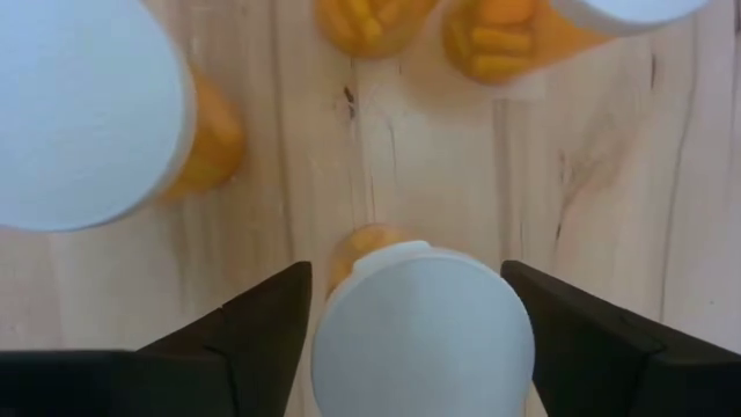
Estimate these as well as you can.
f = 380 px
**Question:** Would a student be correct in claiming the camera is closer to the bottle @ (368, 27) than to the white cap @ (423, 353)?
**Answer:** no

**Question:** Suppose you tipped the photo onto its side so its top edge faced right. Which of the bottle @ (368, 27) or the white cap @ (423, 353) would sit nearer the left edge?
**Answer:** the white cap

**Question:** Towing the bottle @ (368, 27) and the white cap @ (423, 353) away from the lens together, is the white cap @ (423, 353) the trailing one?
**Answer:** yes

